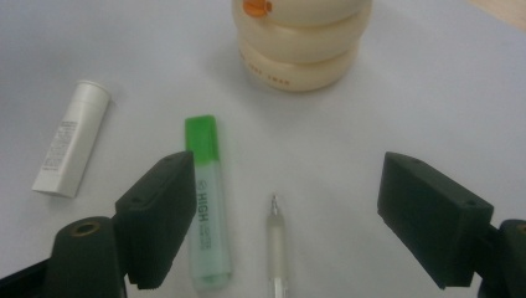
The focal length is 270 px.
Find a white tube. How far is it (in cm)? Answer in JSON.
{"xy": [57, 183], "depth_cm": 18.0}
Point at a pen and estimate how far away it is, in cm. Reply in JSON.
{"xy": [278, 275], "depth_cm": 16.6}
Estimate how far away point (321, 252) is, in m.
0.174
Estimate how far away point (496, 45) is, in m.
0.244
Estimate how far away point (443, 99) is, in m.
0.220
